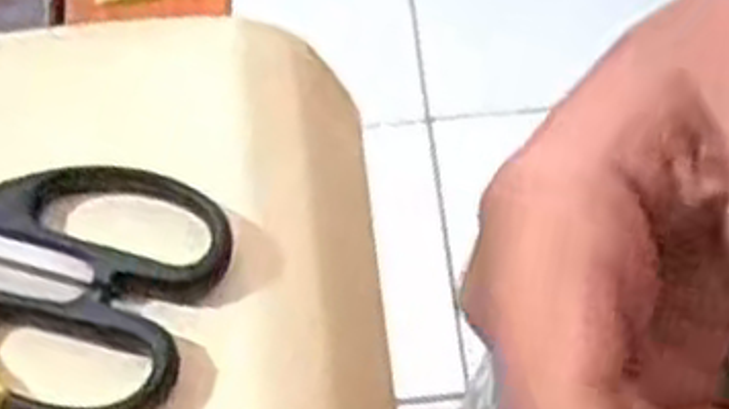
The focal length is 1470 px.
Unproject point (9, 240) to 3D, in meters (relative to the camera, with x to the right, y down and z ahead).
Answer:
(-0.094, 0.009, 0.388)

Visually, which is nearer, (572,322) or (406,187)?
(572,322)

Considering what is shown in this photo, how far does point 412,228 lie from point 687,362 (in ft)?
3.941

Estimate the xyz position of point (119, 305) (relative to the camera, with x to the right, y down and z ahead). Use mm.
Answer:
(-63, 26, 376)

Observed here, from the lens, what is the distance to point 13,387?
14.45 inches

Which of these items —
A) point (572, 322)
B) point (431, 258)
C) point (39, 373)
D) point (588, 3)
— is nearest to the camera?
point (572, 322)

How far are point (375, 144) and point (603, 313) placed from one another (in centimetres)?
123.1

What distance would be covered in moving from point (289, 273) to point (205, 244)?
0.080ft

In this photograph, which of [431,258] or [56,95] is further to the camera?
[431,258]

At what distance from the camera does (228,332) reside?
0.376m

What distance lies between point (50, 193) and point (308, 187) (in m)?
0.071

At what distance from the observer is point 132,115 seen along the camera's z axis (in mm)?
411

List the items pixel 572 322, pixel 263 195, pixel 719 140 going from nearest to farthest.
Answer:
pixel 572 322
pixel 719 140
pixel 263 195

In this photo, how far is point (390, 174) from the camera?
4.921 ft

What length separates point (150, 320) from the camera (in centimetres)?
37.6

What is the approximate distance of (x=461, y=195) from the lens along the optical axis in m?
1.431

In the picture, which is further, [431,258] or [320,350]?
[431,258]

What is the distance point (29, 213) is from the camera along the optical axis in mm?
393

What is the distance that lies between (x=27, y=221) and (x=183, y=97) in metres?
0.059

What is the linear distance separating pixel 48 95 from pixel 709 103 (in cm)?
20.8

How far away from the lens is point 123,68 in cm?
42.2

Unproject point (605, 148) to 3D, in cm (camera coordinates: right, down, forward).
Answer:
(4.3, -1.0, 26.7)

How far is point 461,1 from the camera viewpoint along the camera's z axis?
5.769ft
